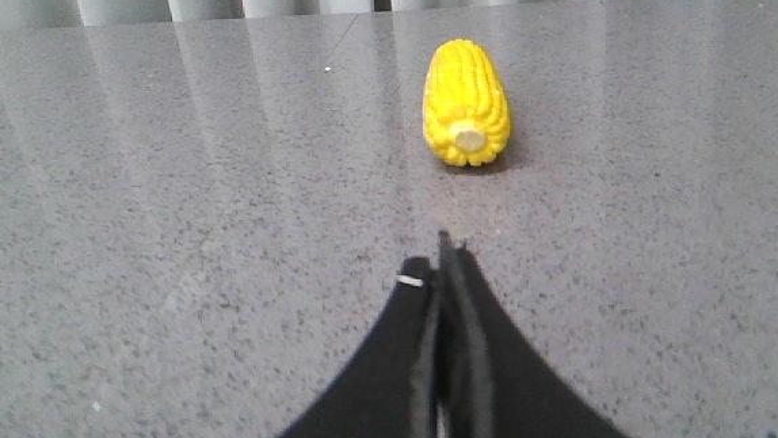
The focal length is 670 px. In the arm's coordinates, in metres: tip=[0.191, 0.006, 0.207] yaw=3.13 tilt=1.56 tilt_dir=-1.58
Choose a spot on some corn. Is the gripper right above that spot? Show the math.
Corn: at (468, 125)
Where the gripper would land: below the picture
Gap right in the picture ≈ 0.009 m
Gap up in the picture ≈ 0.244 m
Picture right, in the arm's axes = (cos(yaw), sin(yaw)) = (cos(3.13), sin(3.13)) = (-1.000, 0.012)
Picture up, in the arm's axes = (-sin(yaw), cos(yaw)) = (-0.012, -1.000)
Move = gap right * picture right + gap up * picture up = 0.009 * (-1.000, 0.012) + 0.244 * (-0.012, -1.000) = (-0.012, -0.244) m
Goal = tip + move = (0.191, 0.006) + (-0.012, -0.244) = (0.179, -0.238) m
Distance to move = sqrt((-0.012)^2 + (-0.244)^2) = 0.244 m
Lined up (within 0.02 m)? 0.244 >= 0.02, so no
